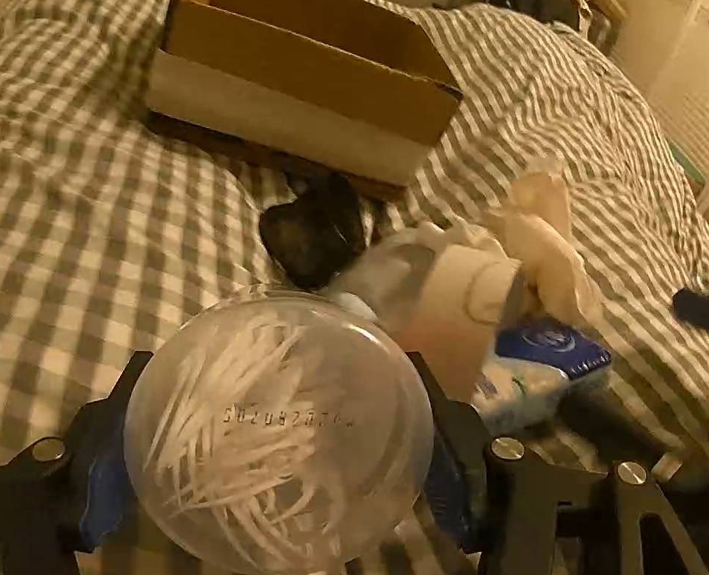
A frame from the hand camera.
[request] Figure out the depth difference between the spot at pixel x=475, y=189 and the closer spot at pixel x=198, y=109
I need it in inches. Reply in plain English.
[reply] Roughly 2 inches farther from the camera.
[request] How far from the camera would you say the spot at pixel x=75, y=83 is? I need it in inches. Reply in plain English.
[reply] Roughly 10 inches from the viewpoint.
[request] Estimate depth: the spot at pixel x=488, y=132. I need it in inches. Reply in plain English.
[reply] Close to 16 inches.
[request] Tell me how far into the scene the spot at pixel x=604, y=383 sits, measured from the camera. I need it in inches. Reply in plain English.
[reply] Depth: 7 inches.
[request] The spot at pixel x=75, y=83 to the spot at pixel x=475, y=189, how far? I need it in inches. Reply in plain English.
[reply] My estimate is 12 inches.
[request] Depth estimate for the spot at pixel x=396, y=542, please. I need it in inches. Reply in plain English.
[reply] Roughly 6 inches from the viewpoint.
[request] Does the spot at pixel x=238, y=243 fall at a range of less than 16 inches from the camera? True or false?
[reply] True.
